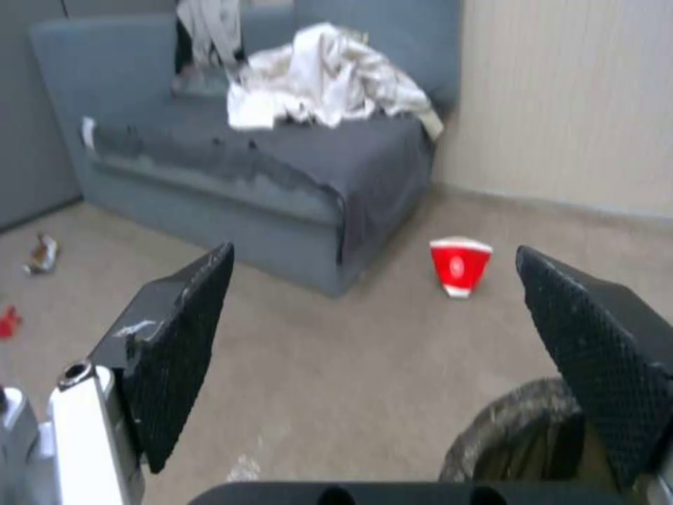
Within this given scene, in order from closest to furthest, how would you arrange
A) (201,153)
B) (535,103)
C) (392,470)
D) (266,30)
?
(392,470) < (201,153) < (535,103) < (266,30)

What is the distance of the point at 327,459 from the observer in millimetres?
587

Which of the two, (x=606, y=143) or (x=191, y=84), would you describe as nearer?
(x=606, y=143)

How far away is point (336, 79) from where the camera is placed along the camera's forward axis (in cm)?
108.8

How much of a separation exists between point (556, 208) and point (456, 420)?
895 mm

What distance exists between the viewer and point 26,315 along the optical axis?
0.943 metres

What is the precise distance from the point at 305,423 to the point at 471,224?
80.9 centimetres

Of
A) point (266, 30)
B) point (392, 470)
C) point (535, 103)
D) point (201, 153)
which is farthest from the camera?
point (266, 30)

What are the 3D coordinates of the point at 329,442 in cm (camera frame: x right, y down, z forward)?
(-1.2, 25.2, 61.1)

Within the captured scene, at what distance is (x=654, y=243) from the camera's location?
1018mm

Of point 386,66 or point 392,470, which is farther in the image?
point 386,66

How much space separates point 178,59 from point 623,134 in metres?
1.824

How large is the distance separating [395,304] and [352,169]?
28.5cm

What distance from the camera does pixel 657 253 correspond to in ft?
3.215

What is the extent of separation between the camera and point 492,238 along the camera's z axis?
109.7 cm

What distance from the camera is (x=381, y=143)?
0.921 m

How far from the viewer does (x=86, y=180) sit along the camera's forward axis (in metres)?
1.487

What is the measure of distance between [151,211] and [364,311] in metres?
0.885

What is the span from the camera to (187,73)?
63.77 inches

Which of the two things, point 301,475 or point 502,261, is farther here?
point 502,261

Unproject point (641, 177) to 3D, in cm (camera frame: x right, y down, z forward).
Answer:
(99.4, -18.9, 111.2)

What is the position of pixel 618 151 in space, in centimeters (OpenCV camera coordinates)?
(92.5, -25.2, 111.7)

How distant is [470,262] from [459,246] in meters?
0.040
